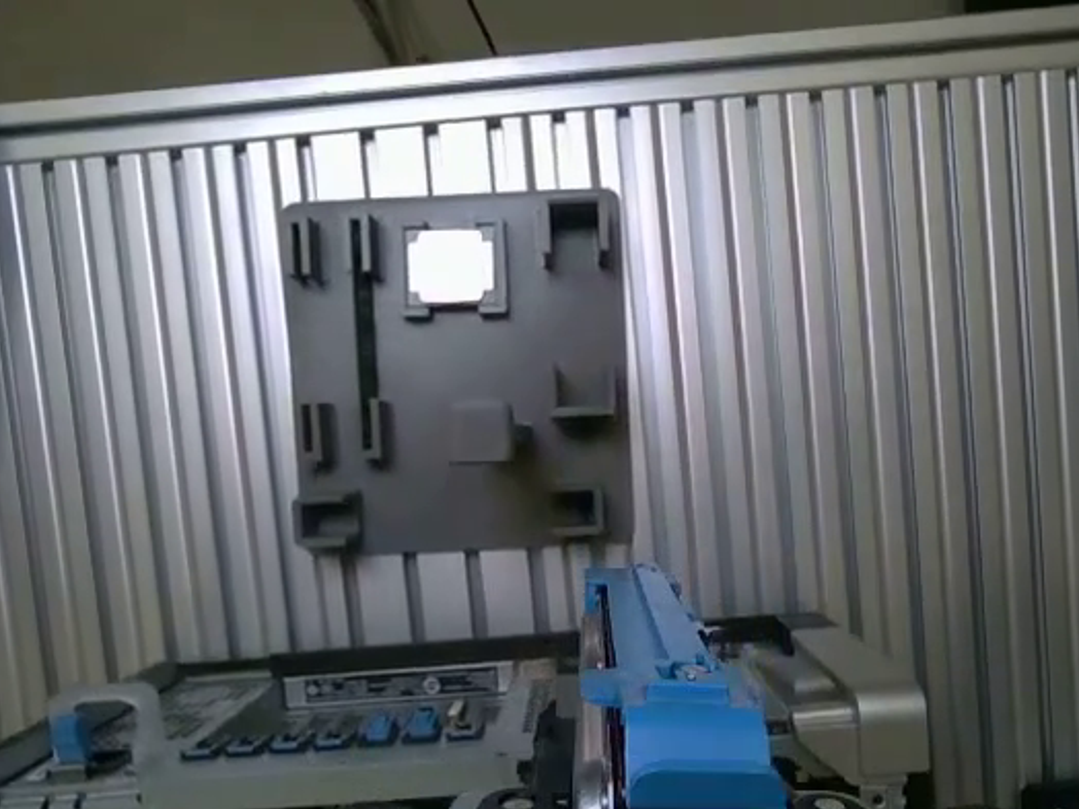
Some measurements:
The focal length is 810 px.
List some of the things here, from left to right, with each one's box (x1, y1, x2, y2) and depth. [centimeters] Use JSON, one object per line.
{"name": "blue plastic object", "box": [49, 710, 91, 766], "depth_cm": 34.8}
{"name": "grey electronic device", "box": [280, 189, 634, 554], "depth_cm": 49.5}
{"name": "blue plastic object", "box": [358, 712, 399, 747], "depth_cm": 37.1}
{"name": "blue plastic object", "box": [404, 706, 443, 745], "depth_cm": 36.9}

